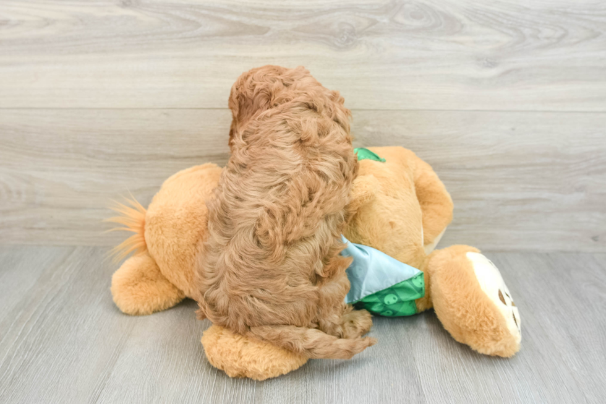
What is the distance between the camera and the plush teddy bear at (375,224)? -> I'd estimate 54.6 centimeters.
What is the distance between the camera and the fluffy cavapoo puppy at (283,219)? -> I'd estimate 46.7 centimeters.
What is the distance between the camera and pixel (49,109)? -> I'd estimate 66.9 centimeters.
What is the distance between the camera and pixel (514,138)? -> I'd estimate 66.2 centimeters.
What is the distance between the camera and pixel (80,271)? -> I'd estimate 68.6 centimeters.
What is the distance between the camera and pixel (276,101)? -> I'd estimate 50.4 centimeters.
